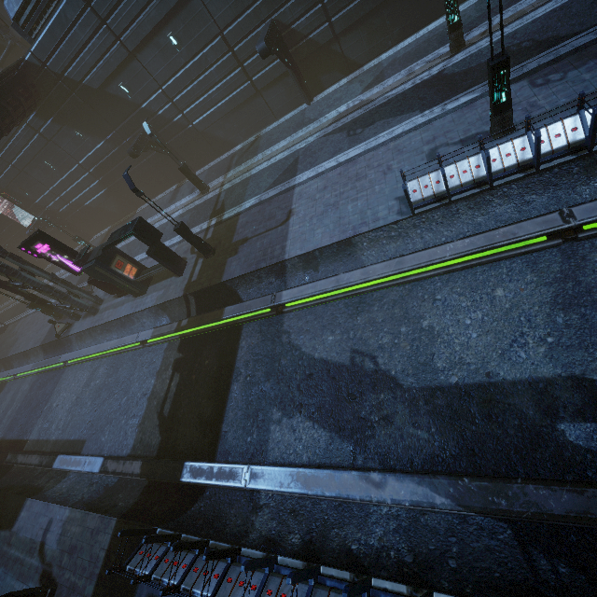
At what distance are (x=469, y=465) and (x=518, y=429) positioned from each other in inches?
55.6

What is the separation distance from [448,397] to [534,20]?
16.1 meters

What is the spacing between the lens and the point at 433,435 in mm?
7910

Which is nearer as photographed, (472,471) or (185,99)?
(472,471)

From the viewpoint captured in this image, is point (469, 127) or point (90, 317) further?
point (90, 317)

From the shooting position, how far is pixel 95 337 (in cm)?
2181

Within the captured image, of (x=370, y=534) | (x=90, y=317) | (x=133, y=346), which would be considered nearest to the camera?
(x=370, y=534)

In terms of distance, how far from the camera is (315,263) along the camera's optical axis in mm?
12938

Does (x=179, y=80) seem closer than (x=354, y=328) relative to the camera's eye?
No

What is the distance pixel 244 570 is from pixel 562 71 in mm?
17674

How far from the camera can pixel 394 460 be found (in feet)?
26.6

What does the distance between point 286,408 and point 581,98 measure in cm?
1261

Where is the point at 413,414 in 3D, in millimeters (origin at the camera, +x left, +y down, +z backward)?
(-3244, 3271, -8406)

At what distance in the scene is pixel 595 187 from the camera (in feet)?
28.2

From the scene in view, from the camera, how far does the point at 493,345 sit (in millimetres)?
8219

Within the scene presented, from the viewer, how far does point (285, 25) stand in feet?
58.5

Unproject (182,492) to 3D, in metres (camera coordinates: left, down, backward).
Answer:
(4.32, 7.23, -11.09)

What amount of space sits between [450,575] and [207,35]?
88.2 feet

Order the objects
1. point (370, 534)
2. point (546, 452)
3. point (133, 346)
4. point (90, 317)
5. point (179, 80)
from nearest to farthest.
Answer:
1. point (546, 452)
2. point (370, 534)
3. point (133, 346)
4. point (179, 80)
5. point (90, 317)

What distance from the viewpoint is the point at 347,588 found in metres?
5.42

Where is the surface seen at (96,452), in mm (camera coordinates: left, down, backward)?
(10418, 7964, -15398)

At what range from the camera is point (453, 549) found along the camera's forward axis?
638 cm

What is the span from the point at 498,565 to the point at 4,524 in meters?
21.1
